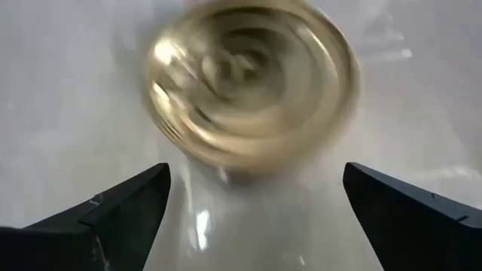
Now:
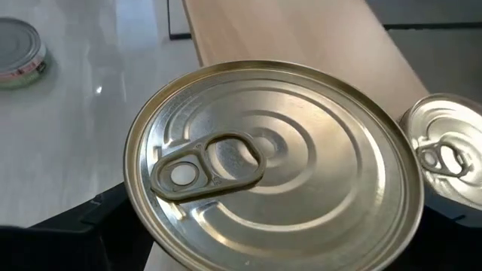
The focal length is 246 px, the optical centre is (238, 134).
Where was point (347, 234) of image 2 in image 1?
moved
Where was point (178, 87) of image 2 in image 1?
moved
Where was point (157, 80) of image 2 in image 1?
out of view
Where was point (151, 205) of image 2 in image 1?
moved
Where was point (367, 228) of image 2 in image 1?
moved
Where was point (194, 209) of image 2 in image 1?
moved
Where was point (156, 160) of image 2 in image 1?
moved
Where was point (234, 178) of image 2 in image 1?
moved
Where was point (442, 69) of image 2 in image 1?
out of view
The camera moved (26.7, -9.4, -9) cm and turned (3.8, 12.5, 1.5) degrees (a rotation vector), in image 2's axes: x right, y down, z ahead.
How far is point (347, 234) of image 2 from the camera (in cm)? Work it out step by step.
In image 1: it moved, so can't triangulate
Depth ≈ 6.8 cm
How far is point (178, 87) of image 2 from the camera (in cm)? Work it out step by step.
In image 1: it moved, so can't triangulate
Depth ≈ 9.0 cm
